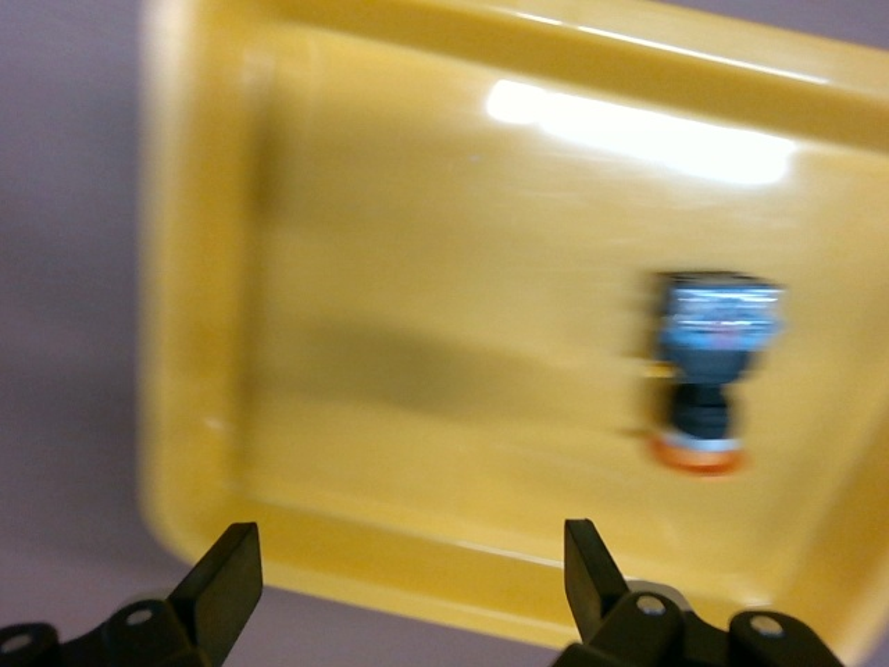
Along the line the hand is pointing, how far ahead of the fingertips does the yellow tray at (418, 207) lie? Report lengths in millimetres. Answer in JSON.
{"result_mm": 61}

